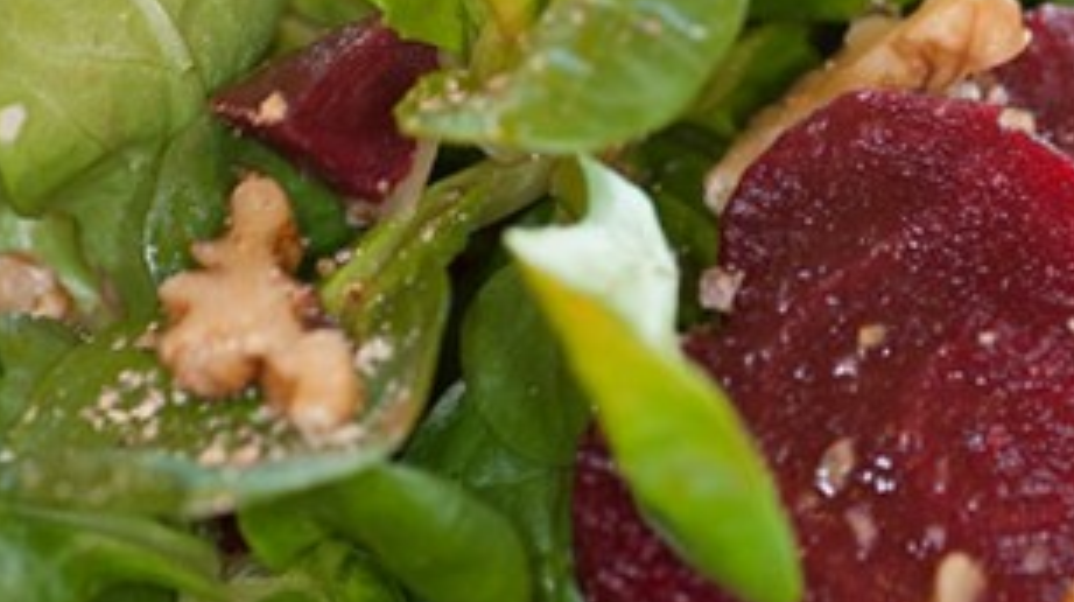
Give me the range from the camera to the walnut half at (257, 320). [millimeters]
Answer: 323 mm
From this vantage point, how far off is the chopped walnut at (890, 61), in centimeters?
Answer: 34.8 cm
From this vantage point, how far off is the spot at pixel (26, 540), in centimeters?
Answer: 31.4 cm
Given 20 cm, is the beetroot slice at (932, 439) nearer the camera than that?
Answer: No
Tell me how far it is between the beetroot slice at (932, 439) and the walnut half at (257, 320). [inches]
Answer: 2.1 in
